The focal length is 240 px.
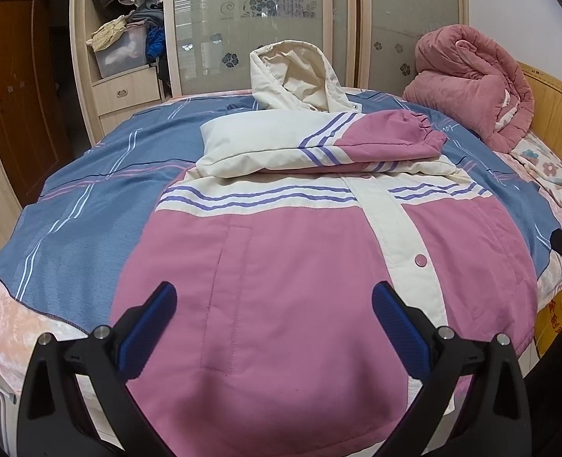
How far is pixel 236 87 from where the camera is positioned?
3.369 ft

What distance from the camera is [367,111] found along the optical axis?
0.721 m

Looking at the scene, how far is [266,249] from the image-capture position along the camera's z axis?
0.700 ft

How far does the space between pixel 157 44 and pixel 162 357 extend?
1289 millimetres

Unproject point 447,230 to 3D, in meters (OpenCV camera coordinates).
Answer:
(0.206, 0.005, 0.242)

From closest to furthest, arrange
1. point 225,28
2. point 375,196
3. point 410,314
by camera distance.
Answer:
1. point 410,314
2. point 375,196
3. point 225,28

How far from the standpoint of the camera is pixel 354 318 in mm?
177

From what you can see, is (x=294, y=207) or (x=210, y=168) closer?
(x=294, y=207)

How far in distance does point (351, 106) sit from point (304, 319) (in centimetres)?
50.3

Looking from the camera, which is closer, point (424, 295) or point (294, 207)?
point (424, 295)

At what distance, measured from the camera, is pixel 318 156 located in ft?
1.001

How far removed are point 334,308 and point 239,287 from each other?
0.079 metres

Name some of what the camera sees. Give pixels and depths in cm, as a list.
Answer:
- bed [81,209]: 28.0 cm

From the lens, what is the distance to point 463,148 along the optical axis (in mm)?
530

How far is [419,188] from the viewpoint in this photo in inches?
12.03

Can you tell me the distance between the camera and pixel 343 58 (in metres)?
1.001

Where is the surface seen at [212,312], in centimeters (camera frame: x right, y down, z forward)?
(-5.4, 6.7, 17.6)

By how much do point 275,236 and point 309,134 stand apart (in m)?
0.185
